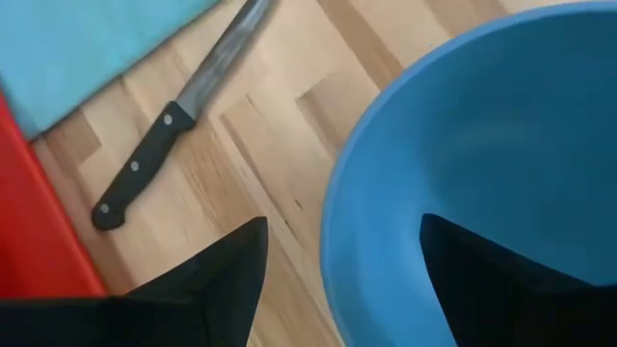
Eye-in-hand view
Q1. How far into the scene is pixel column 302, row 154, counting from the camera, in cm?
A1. 19 cm

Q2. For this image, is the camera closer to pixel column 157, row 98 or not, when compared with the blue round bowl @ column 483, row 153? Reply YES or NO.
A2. NO

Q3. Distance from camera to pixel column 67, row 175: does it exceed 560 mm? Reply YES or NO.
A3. NO

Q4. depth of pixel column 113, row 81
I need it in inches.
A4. 9 in

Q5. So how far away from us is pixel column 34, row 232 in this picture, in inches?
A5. 9 in

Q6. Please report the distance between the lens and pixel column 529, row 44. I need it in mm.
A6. 102 mm

